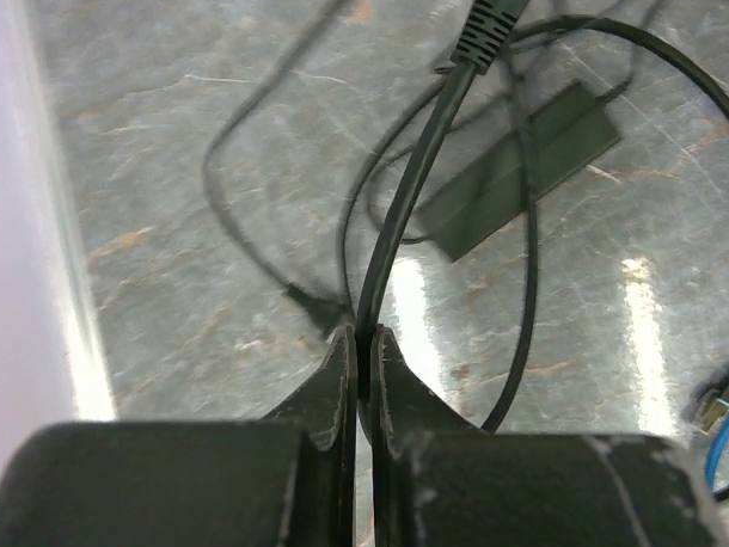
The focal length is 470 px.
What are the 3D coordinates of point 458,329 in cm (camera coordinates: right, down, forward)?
(6.3, 3.7, 31.3)

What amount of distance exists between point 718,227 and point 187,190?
13.97 inches

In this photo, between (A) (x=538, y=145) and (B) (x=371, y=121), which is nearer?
(A) (x=538, y=145)

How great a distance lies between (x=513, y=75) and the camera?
293mm

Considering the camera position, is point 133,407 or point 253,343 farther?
point 133,407

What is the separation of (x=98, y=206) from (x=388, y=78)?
0.808 ft

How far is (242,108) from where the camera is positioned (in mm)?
337

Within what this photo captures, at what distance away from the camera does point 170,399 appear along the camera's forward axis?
0.37 meters

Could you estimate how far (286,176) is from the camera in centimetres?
33.3

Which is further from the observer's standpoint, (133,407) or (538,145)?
(133,407)

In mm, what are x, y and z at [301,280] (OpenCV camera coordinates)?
(-45, 5, 336)

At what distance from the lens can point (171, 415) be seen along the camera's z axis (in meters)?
0.37

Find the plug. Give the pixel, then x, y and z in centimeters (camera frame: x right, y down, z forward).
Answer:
(715, 404), at (21.4, 8.0, 27.8)

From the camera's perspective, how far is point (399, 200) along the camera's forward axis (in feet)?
0.42

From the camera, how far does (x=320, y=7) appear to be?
31.9 centimetres

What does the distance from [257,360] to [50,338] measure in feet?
0.67

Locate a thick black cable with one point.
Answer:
(402, 217)

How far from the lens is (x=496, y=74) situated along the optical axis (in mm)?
296

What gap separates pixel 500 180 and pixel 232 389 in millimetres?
245
